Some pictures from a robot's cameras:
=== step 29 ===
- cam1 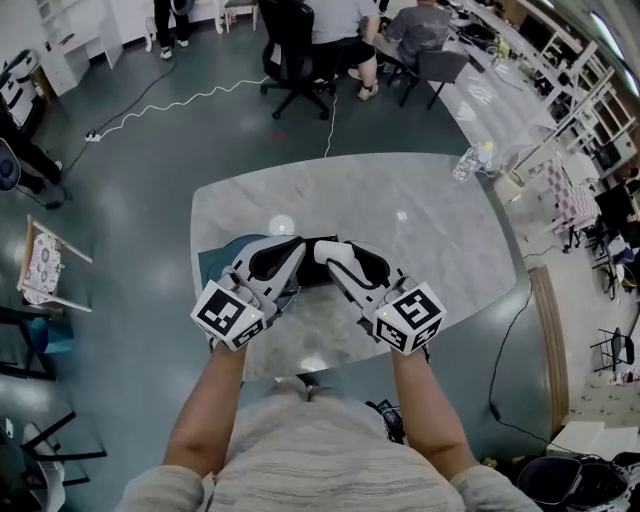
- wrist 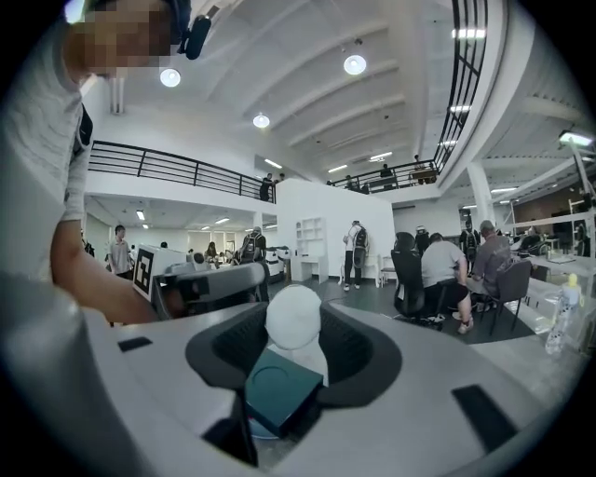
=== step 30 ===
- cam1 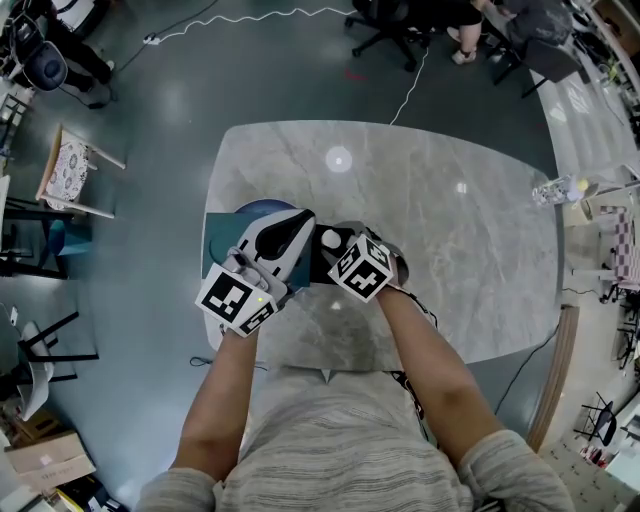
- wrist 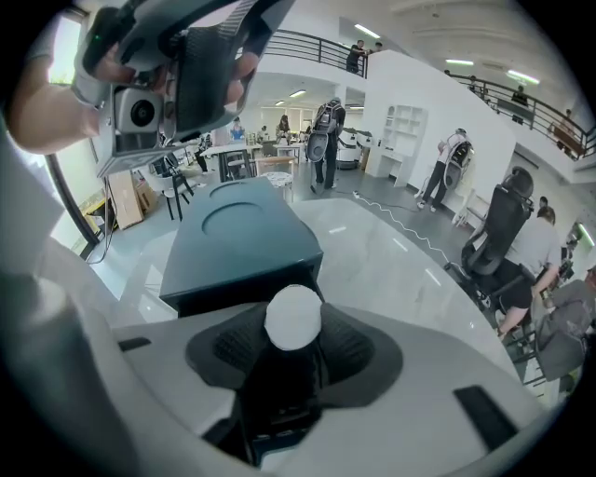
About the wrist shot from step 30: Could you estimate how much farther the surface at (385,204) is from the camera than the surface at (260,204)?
~1.86 m
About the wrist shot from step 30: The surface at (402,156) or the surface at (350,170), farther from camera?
the surface at (350,170)
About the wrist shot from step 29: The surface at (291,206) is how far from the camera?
~5.06 m
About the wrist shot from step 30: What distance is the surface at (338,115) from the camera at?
~1.71 m
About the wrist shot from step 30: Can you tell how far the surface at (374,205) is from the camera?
~2.00 m
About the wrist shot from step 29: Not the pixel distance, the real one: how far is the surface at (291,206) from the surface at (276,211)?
~0.84 m
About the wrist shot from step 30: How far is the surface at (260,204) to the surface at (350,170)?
~3.97 m
